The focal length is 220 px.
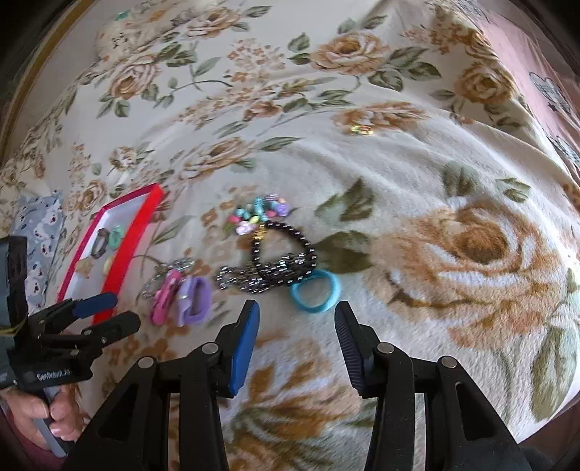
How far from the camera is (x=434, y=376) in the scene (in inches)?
2.44

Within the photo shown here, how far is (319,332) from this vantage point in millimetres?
136

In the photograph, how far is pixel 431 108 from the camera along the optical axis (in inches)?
10.83

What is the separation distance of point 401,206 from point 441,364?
0.145 m

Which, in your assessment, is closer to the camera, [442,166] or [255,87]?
[442,166]

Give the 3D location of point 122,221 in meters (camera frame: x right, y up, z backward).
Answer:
(-0.338, 0.053, -0.342)

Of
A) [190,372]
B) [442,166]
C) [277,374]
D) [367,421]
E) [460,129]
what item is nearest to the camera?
[190,372]

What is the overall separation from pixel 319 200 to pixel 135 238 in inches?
10.89

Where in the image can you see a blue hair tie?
(316, 290)

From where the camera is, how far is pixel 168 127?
0.467m

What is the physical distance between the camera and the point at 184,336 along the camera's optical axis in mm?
161

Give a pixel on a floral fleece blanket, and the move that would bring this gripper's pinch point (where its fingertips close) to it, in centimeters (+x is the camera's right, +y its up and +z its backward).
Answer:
[471, 246], offset (13.7, 3.8, -0.5)

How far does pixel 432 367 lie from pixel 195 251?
0.233m

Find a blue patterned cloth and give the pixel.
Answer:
(40, 232)

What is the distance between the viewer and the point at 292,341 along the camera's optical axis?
0.448 ft

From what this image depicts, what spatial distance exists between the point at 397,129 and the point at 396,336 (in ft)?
0.862

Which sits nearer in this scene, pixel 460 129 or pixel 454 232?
pixel 454 232

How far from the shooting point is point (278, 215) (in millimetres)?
215

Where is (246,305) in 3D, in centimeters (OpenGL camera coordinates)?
(-2.5, -3.0, -11.2)

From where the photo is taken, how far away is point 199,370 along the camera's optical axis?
2.52 inches
